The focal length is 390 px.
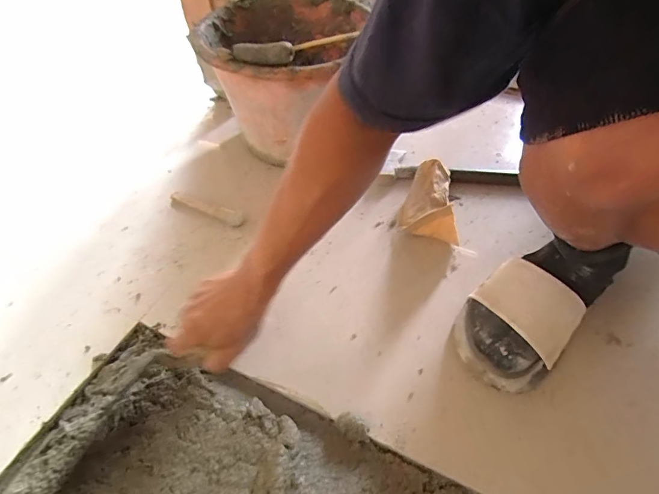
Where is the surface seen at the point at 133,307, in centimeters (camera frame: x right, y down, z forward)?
(-25.2, 7.9, 50.2)

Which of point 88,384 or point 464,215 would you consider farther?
point 464,215

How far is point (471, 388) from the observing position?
41.9 cm

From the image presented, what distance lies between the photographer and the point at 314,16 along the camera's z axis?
666 mm

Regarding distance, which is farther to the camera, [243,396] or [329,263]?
[329,263]

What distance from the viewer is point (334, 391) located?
423 millimetres

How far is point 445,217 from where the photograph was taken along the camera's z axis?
0.493 meters

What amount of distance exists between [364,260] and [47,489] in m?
0.418

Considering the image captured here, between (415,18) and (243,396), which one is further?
(243,396)

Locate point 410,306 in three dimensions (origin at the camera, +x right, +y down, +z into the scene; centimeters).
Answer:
(10.2, 7.4, 48.6)

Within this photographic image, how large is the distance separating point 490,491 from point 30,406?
0.481 meters

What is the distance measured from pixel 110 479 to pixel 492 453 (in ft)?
1.221

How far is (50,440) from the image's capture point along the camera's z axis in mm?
406

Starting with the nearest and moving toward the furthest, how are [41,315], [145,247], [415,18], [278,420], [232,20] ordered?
1. [415,18]
2. [278,420]
3. [41,315]
4. [145,247]
5. [232,20]

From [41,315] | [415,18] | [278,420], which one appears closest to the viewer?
[415,18]

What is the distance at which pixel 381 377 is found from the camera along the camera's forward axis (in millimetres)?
432

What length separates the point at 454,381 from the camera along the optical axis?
0.424 metres

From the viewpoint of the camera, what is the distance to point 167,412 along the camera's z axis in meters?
0.417

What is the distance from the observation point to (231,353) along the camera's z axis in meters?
0.393

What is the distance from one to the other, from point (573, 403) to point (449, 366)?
0.127 m

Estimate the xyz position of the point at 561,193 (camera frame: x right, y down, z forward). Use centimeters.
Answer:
(13.6, -3.1, 22.8)

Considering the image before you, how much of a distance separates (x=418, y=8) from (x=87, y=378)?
48.5 centimetres

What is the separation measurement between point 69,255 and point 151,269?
13.3cm
